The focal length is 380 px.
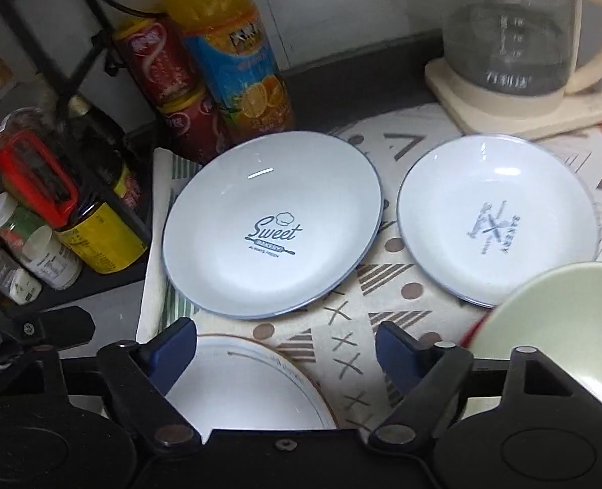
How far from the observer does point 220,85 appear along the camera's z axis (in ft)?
1.157

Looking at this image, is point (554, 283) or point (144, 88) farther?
point (144, 88)

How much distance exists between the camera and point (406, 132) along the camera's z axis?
0.382 meters

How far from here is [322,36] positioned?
1.363ft

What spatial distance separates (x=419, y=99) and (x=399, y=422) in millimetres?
417

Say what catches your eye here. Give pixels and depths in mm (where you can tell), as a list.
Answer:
- crossed logo (497,219): 297 mm
- orange juice bottle (218,16): 294 mm
- glass kettle (513,16)
- patterned cloth (381,306): 287 mm
- pale green bowl (579,341): 169 mm

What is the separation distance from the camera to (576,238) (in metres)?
0.252

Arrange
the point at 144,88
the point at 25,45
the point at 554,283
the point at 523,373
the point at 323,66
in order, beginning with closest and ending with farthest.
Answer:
the point at 523,373 → the point at 554,283 → the point at 25,45 → the point at 144,88 → the point at 323,66

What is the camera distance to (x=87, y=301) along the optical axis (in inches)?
14.92

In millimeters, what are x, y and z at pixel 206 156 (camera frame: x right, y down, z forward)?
(-113, -106, 435)

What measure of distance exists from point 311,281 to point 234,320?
0.072m

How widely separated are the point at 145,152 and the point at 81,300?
188 millimetres

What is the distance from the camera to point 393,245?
0.316 meters

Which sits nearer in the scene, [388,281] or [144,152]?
[388,281]

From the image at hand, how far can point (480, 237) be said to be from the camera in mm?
293

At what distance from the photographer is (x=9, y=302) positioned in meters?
0.385

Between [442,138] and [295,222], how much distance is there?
17.9 centimetres

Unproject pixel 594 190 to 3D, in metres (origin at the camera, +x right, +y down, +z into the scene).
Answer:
(0.288, -0.050, 0.283)
